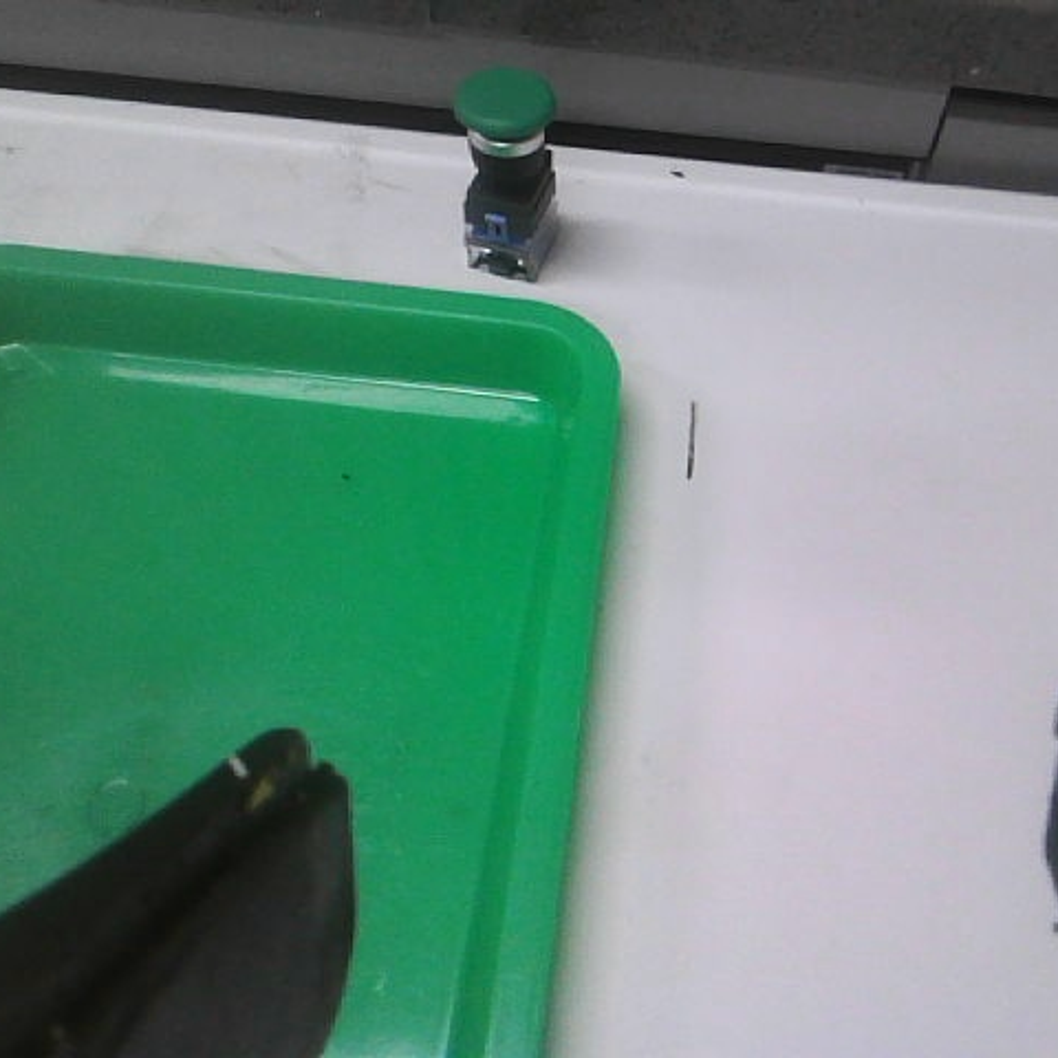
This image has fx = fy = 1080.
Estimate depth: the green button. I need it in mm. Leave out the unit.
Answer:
406
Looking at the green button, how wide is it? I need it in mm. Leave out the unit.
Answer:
37
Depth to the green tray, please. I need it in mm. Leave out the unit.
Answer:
380
